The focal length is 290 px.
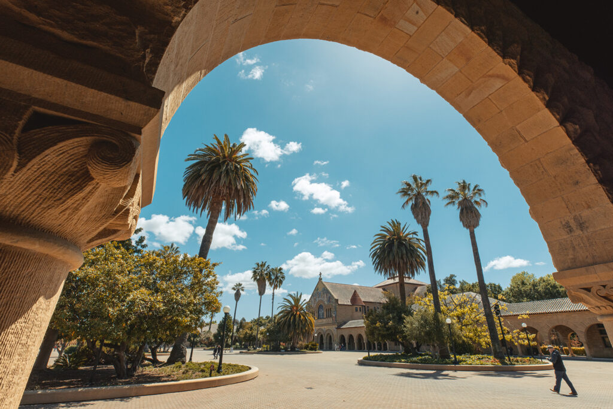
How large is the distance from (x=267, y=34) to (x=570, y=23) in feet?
11.9

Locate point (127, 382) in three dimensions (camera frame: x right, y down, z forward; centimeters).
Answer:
(-691, 685, 1129)

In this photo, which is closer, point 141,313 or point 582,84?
point 582,84

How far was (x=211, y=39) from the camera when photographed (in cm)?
185

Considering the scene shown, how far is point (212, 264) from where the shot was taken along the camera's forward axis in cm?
1473

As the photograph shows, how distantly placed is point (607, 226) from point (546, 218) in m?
0.43

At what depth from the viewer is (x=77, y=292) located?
33.7 feet

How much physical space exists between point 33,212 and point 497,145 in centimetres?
378

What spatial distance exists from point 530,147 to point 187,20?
3.28 m

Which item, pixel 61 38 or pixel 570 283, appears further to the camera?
pixel 570 283

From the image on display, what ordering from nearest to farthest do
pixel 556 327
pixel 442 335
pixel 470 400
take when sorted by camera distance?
pixel 470 400 < pixel 442 335 < pixel 556 327

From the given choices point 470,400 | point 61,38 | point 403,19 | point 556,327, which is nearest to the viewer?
point 61,38

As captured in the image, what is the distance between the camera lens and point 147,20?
1.26 metres

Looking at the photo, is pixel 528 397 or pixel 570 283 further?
pixel 528 397

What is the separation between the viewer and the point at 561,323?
30.7 metres

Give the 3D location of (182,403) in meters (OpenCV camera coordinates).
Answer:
(-3.76, 6.05, 8.92)

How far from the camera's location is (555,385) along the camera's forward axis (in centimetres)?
1052

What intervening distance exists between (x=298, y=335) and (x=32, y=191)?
41979 millimetres

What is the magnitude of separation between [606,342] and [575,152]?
140ft

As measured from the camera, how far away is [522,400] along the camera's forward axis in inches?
364

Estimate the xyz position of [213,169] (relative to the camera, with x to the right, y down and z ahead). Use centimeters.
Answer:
(-650, -247, 2047)

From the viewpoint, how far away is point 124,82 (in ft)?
3.74

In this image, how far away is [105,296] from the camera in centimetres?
1002
